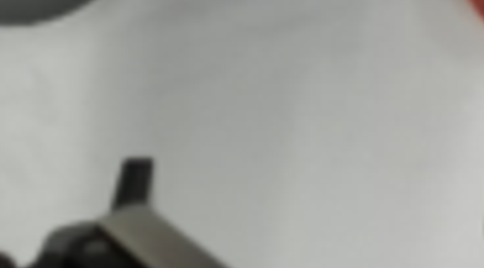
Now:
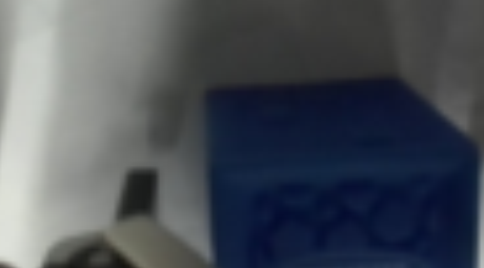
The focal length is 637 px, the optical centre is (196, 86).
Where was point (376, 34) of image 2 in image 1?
out of view
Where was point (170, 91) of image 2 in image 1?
out of view
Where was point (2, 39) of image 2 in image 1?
out of view
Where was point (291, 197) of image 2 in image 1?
out of view
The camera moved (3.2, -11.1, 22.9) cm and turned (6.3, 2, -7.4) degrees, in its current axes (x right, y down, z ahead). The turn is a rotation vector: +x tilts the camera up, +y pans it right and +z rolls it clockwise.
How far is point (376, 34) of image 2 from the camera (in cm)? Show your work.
Same point in image 1: out of view, so can't triangulate
Depth ≈ 17.0 cm
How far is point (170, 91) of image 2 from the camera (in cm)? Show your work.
Same point in image 1: out of view, so can't triangulate
Depth ≈ 17.4 cm
